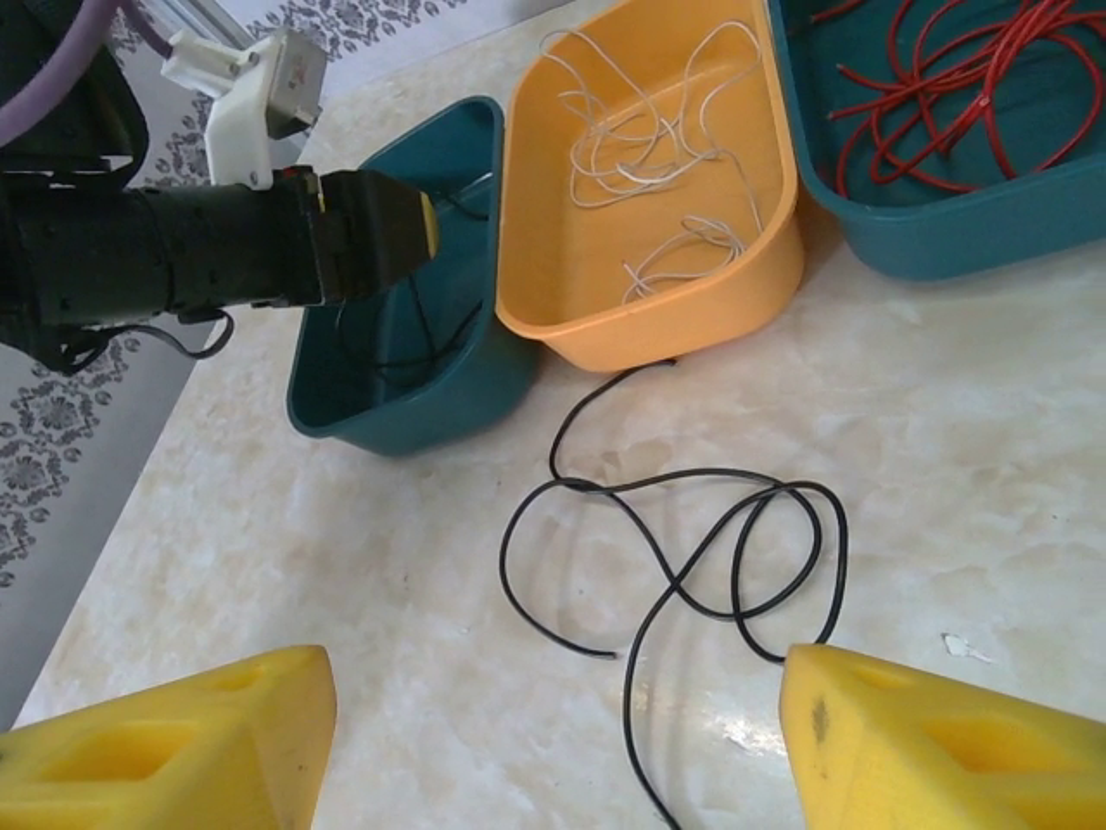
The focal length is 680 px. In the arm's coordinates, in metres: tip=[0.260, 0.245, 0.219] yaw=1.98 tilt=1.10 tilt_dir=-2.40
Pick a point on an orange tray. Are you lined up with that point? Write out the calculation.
Orange tray: at (562, 251)
Spot straight below the gripper: (860, 773)
Gap right in the image ≈ -0.110 m
Gap up in the image ≈ 0.302 m
Image right, in the arm's axes = (cos(yaw), sin(yaw)) = (cos(1.98), sin(1.98)) = (-0.398, 0.917)
Image up, in the arm's axes = (-sin(yaw), cos(yaw)) = (-0.917, -0.398)
Move = gap right × image right + gap up × image up = -0.110 × (-0.398, 0.917) + 0.302 × (-0.917, -0.398) = (-0.233, -0.221) m
Target = tip + move = (0.260, 0.245) + (-0.233, -0.221) = (0.027, 0.024) m
Length of the move = √((-0.233)² + (-0.221)²) = 0.321 m
Lined up (within 0.02 m)? 0.321 ≥ 0.02, so no
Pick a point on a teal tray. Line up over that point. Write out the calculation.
Teal tray: at (417, 405)
Spot straight below the gripper: (860, 773)
Gap right in the image ≈ -0.172 m
Gap up in the image ≈ 0.179 m
Image right, in the arm's axes = (cos(yaw), sin(yaw)) = (cos(1.98), sin(1.98)) = (-0.398, 0.917)
Image up, in the arm's axes = (-sin(yaw), cos(yaw)) = (-0.917, -0.398)
Move = gap right × image right + gap up × image up = -0.172 × (-0.398, 0.917) + 0.179 × (-0.917, -0.398) = (-0.096, -0.229) m
Target = tip + move = (0.260, 0.245) + (-0.096, -0.229) = (0.164, 0.016) m
Length of the move = √((-0.096)² + (-0.229)²) = 0.248 m
Lined up already (within 0.02 m)? 0.248 ≥ 0.02, so no
